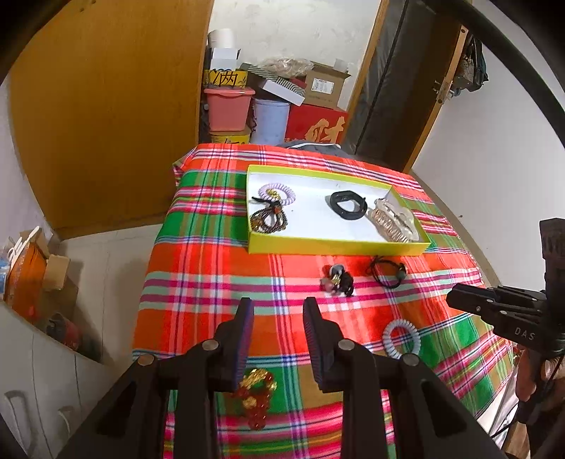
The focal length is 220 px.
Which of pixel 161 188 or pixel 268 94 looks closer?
pixel 161 188

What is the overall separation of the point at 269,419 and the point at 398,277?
0.769 ft

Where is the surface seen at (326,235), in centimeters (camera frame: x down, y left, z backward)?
(-1.5, -6.3, -29.1)

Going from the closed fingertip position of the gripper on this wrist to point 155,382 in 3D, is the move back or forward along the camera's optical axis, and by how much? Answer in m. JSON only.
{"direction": "back", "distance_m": 0.074}

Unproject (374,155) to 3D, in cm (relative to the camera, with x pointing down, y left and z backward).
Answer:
(-93.2, -97.3, -194.8)

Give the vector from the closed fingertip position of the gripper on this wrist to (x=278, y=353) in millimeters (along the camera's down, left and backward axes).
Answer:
(62, 1, -50)

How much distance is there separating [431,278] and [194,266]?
33.9 cm

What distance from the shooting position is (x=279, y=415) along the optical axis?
142 mm

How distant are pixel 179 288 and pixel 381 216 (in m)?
0.30

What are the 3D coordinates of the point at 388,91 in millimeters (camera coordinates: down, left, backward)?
(-1372, -964, -1384)

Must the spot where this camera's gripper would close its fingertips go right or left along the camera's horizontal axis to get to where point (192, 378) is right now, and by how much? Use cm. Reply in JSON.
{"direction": "left", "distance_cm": 2.9}

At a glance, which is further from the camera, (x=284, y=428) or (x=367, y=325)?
(x=367, y=325)

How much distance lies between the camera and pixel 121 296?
0.63 metres

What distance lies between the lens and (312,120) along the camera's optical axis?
1.08 metres

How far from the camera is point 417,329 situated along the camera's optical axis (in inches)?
8.52

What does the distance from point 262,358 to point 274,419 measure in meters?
0.06

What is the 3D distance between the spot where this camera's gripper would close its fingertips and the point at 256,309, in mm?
83

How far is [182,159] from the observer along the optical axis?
447mm

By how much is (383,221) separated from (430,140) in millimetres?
1987

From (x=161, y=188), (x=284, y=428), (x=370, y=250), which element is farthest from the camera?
(x=161, y=188)

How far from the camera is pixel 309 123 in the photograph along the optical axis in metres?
1.08

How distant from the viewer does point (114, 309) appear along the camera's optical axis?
1.950 ft

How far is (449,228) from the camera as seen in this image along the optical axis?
0.40 meters

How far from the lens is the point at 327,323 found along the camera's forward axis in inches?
3.72

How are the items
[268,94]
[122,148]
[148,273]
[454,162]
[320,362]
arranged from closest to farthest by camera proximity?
[320,362] → [148,273] → [122,148] → [268,94] → [454,162]

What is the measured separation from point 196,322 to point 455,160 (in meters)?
2.14
